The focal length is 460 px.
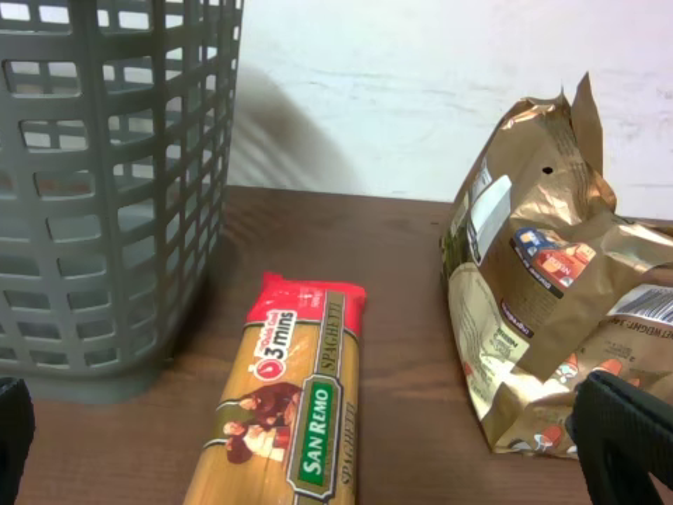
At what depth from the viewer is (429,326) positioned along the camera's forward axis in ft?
1.309

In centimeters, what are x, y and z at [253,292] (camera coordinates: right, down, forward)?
(-7.8, 3.7, 41.7)

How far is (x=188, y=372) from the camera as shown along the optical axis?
1.063 feet

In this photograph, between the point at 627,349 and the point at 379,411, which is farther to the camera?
the point at 379,411

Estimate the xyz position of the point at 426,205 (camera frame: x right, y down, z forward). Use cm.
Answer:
(12.0, -6.3, 61.9)

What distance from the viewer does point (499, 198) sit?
0.316m

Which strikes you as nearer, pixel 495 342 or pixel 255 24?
pixel 495 342

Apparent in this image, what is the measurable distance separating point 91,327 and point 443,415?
234mm

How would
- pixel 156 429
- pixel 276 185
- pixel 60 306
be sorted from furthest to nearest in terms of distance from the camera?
pixel 276 185, pixel 156 429, pixel 60 306

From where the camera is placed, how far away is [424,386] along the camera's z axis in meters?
0.337

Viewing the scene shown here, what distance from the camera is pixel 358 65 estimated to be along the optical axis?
1.766 ft

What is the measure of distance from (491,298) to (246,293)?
0.216 m

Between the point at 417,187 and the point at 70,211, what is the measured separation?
1.585 ft

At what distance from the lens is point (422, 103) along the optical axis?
1.843ft

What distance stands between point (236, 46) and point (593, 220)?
0.898ft

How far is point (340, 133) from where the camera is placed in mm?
584

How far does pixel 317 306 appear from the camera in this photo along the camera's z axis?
359mm

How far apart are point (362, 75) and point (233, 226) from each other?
0.777 ft

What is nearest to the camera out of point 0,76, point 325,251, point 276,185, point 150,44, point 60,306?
point 0,76

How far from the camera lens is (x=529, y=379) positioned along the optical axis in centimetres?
27.4

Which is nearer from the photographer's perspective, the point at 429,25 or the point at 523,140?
the point at 523,140

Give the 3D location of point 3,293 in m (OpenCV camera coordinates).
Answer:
(-0.175, 0.022, 0.226)

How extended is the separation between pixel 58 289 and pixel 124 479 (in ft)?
0.378
